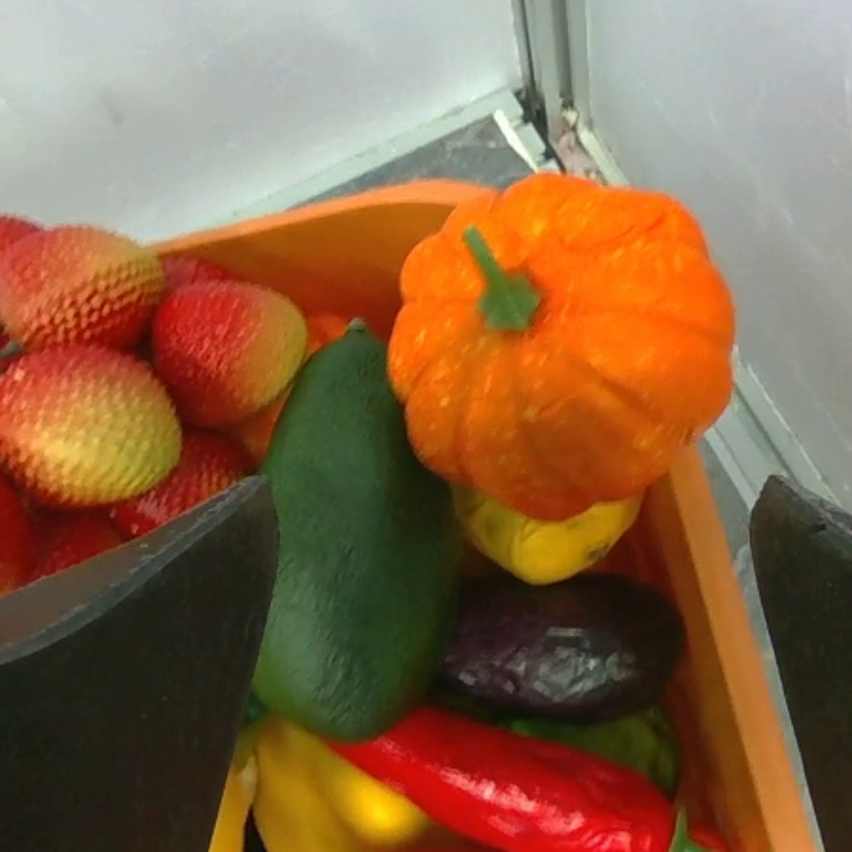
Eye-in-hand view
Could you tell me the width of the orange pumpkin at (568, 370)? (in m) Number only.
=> 0.073
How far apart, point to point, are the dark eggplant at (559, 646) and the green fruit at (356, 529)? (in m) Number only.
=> 0.073
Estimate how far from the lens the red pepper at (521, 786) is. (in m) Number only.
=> 0.204
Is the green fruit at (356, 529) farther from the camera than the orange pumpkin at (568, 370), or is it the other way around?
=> green fruit
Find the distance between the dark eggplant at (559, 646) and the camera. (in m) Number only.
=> 0.225
